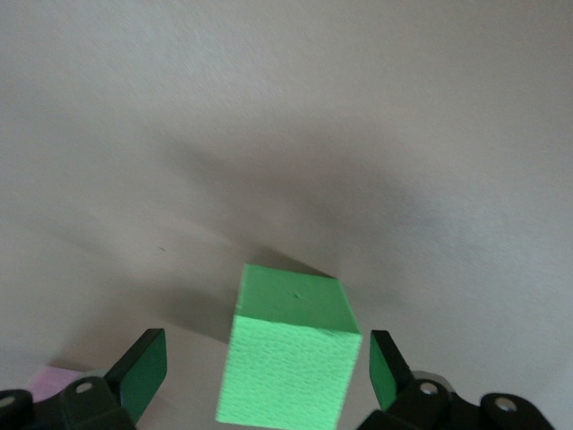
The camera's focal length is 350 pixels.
distant one of the surface at <327, 303>, the surface at <484, 325> - the surface at <484, 325>
the surface at <395, 267> camera depth - 22.3 cm
camera-nearest of the surface at <252, 374> and the surface at <551, 166> - the surface at <252, 374>
the surface at <14, 207> depth estimate - 20.3 cm
distance camera to the surface at <447, 309> - 23.3 cm
